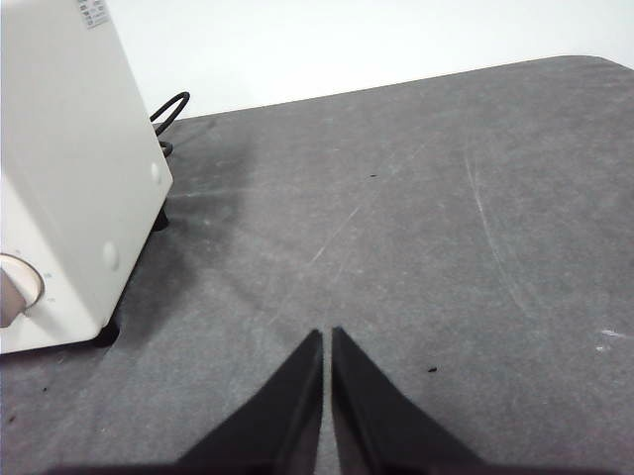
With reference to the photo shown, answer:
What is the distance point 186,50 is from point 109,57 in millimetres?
364

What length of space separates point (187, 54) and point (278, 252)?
16.95 inches

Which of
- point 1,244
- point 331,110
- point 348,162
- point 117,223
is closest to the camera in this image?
point 1,244

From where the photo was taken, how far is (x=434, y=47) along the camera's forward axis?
659 mm

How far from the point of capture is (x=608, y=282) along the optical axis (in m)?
0.282

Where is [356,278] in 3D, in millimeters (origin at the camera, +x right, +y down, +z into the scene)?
(23, 31, 323)

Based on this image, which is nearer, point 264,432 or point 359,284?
point 264,432

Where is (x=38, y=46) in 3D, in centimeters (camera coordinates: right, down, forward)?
(-15.1, -10.1, 23.6)

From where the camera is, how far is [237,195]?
45.7 centimetres

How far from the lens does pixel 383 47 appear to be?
65.5 centimetres

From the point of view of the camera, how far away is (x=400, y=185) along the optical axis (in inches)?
16.66

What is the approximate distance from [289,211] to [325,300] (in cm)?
13.0

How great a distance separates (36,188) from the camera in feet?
0.737

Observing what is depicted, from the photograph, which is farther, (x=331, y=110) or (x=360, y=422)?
(x=331, y=110)

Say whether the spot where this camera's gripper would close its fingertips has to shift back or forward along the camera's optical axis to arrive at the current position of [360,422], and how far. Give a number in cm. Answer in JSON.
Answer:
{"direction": "back", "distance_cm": 4.6}

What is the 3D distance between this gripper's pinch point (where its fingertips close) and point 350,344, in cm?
1.5

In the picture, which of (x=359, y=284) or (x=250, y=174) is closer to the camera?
(x=359, y=284)

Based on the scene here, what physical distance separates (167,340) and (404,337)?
0.155 m

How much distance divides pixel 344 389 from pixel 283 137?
50.7cm

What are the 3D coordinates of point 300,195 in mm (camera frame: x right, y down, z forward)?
(-24, -40, 438)

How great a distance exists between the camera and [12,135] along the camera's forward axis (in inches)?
8.36

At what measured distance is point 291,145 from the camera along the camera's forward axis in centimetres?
54.5

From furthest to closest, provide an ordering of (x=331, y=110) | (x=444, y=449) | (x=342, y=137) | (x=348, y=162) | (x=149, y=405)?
1. (x=331, y=110)
2. (x=342, y=137)
3. (x=348, y=162)
4. (x=149, y=405)
5. (x=444, y=449)

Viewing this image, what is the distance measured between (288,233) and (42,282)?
18.9 centimetres

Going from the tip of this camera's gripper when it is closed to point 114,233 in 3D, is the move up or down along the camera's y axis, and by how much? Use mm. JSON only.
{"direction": "up", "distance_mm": 32}

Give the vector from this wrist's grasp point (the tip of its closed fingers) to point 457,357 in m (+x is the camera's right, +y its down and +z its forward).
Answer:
(0.073, 0.039, 0.129)

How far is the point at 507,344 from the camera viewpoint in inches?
10.02
